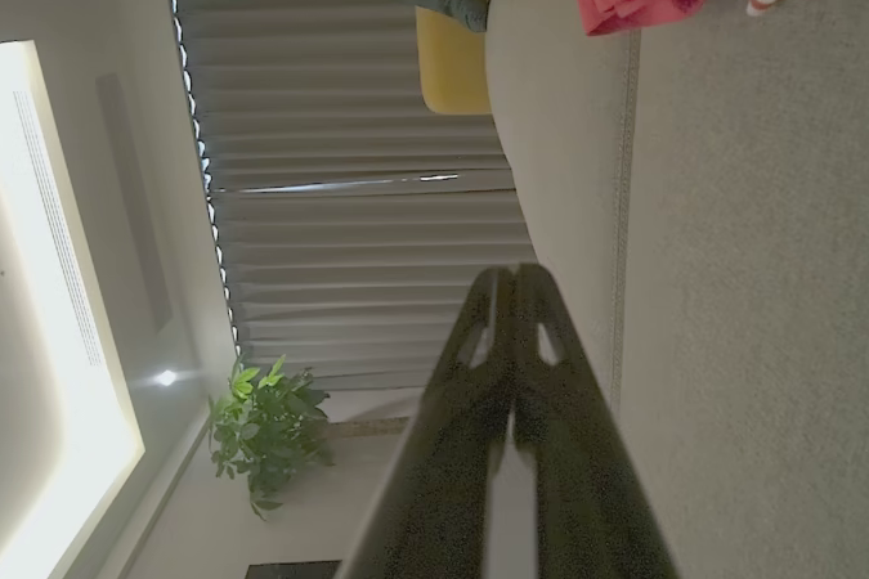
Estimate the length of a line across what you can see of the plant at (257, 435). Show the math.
Physical size: about 71.4 cm
Edges: (217, 469), (315, 388)
Size in pixels = sqrt((315 - 217)^2 + (469 - 388)^2) = 127 px
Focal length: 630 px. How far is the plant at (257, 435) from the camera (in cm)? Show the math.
Distance from the camera = focal length * physical size / size in pixels = 630 * 71.4 / 127 = 354.2 cm
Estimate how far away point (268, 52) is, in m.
3.711
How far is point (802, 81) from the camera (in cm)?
19.7
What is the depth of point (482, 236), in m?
4.218
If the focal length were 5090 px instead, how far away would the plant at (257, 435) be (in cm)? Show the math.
Distance from the camera = focal length * physical size / size in pixels = 5090 * 71.4 / 127 = 2861.6 cm
